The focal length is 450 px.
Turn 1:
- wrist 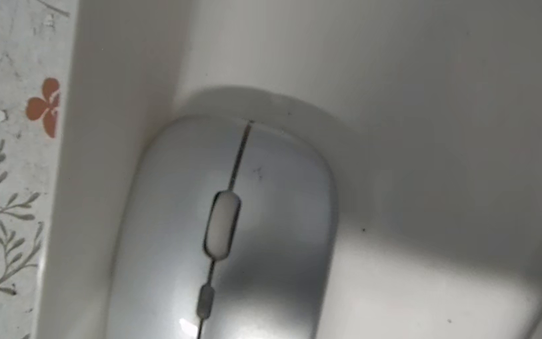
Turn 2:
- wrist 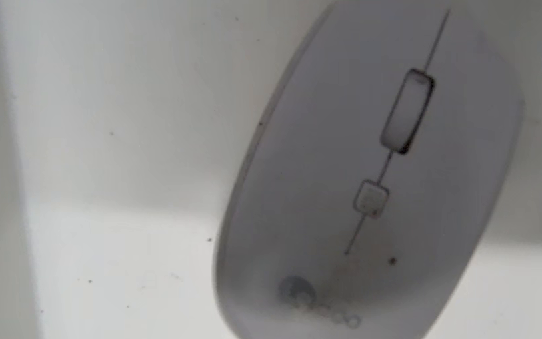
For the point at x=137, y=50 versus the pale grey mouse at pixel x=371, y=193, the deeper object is the point at x=137, y=50.
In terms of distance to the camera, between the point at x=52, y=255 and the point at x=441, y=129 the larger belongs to the point at x=52, y=255.
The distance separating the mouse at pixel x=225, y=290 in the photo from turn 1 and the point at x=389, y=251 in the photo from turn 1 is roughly 5 cm.
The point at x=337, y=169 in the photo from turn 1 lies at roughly 12 cm from the camera.
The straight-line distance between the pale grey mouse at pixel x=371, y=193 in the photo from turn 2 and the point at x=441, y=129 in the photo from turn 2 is 2 cm.
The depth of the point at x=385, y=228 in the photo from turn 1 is 12 cm.
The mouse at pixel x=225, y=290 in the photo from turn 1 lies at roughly 12 cm from the camera.
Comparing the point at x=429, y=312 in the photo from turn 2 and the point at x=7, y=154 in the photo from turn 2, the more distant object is the point at x=7, y=154 in the photo from turn 2.
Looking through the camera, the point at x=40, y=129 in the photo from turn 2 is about 14 cm away.
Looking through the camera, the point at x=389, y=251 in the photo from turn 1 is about 13 cm away.
